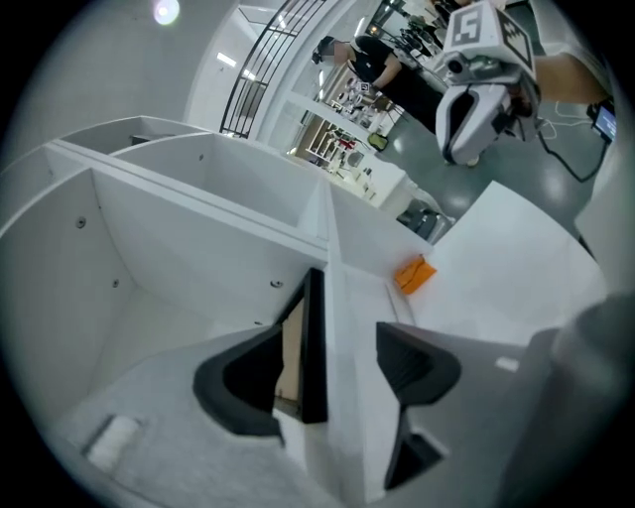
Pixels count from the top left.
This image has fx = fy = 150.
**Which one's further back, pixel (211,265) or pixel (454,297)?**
Pixel (454,297)

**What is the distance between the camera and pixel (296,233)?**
14.9cm

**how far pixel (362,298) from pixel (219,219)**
48.9cm

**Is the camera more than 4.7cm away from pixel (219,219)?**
Yes

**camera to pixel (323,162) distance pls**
419.6cm

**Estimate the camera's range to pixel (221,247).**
12.9cm

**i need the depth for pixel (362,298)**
50.1cm

